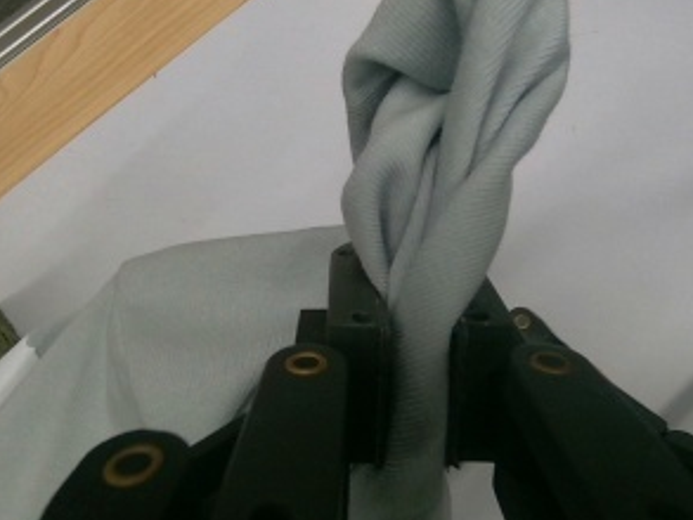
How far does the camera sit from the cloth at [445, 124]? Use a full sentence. Seen from the camera, the cloth at [445, 124] lies at a depth of 8.5 centimetres.
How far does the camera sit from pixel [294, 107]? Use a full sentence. Seen from the camera, pixel [294, 107] lies at a depth of 34.4 centimetres.
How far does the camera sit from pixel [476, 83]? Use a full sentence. Seen from the camera, pixel [476, 83] lies at a depth of 8.0 centimetres.
